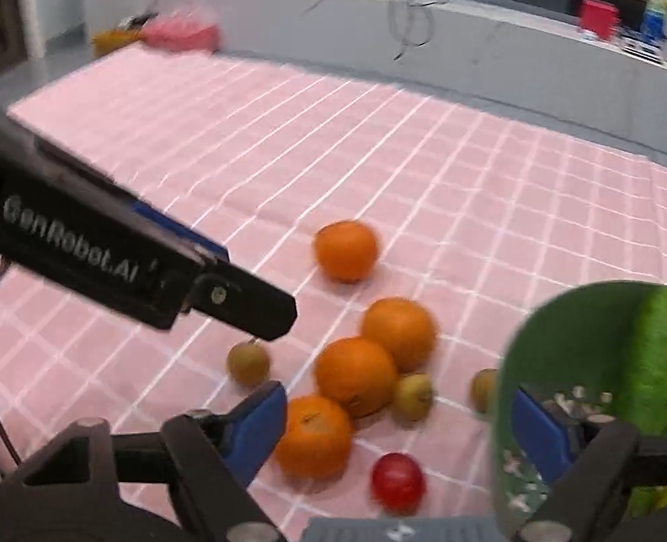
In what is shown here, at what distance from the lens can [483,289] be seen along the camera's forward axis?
349 mm

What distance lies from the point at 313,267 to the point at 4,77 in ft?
8.934

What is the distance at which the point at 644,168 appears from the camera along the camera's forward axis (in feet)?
1.649

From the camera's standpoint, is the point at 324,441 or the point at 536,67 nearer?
the point at 324,441

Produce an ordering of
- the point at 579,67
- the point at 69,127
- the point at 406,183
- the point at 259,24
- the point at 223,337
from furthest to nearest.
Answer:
1. the point at 259,24
2. the point at 579,67
3. the point at 69,127
4. the point at 406,183
5. the point at 223,337

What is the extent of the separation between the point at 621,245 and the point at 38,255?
17.19 inches

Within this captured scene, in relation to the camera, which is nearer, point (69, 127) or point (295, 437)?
point (295, 437)

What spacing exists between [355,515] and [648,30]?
6.074 feet

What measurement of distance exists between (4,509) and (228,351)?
10.05 inches

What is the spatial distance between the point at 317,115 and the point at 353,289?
29.2 centimetres

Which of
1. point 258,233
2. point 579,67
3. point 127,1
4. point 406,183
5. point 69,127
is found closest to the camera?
point 258,233

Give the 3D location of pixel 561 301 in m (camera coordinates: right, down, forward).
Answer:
(0.113, 0.015, 0.229)

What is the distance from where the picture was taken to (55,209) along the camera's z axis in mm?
89

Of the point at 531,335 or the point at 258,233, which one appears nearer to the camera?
the point at 531,335

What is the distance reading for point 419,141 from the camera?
20.60 inches

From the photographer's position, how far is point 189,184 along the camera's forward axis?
1.488 feet

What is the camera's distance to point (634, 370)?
216 mm

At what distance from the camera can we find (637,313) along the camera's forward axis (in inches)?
9.29

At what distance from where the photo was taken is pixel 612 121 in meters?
1.443

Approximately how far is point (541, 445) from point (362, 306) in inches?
9.59

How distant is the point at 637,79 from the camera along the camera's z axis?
4.317 feet

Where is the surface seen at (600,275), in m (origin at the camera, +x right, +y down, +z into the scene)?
(0.214, 0.004, 0.362)

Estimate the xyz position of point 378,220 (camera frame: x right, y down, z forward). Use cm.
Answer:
(3.7, -4.2, 41.2)
